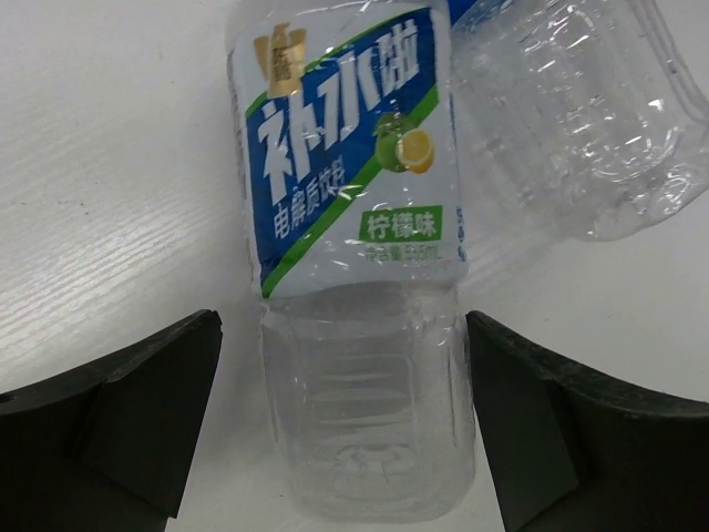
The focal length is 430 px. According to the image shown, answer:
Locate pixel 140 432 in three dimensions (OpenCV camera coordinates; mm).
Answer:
(-48, 36, 96)

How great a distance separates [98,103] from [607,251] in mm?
221

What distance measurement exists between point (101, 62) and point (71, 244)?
0.064m

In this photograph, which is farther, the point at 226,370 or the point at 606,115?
the point at 606,115

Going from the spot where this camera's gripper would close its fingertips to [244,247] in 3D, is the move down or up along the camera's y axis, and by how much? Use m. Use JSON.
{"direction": "up", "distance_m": 0.026}

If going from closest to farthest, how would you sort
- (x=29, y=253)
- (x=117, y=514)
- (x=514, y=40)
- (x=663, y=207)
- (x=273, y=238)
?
(x=117, y=514), (x=273, y=238), (x=29, y=253), (x=514, y=40), (x=663, y=207)

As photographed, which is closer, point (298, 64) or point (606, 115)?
point (298, 64)

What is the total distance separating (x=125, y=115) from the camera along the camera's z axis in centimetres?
15.3

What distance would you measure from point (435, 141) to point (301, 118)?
1.36 inches

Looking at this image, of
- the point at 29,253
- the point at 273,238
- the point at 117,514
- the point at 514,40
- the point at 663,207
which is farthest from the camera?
the point at 663,207

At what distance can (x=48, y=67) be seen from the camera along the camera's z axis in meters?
0.146

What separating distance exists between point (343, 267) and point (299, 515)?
12.1 centimetres

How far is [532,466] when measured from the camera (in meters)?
0.092

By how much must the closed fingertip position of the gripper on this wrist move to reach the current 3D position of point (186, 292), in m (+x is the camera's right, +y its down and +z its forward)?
(-0.058, -0.009, 0.011)

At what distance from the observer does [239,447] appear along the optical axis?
0.169m

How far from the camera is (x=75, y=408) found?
0.075 m

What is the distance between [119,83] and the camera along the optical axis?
0.497 ft

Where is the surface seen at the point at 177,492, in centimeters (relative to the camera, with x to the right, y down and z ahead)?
(-4.9, 6.0, 11.6)

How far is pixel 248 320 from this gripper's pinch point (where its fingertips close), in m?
0.040

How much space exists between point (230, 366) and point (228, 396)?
0.012m

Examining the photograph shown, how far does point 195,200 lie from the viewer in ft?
0.523

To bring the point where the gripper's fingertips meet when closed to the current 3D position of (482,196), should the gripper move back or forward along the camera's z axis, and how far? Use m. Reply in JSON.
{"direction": "forward", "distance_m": 0.037}

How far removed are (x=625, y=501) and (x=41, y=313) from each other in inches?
6.87

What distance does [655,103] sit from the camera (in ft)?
0.672

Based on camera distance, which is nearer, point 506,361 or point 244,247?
point 506,361

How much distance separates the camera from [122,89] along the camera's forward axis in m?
0.152

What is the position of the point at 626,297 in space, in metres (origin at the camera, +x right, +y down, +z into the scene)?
(0.130, 0.012, 0.207)
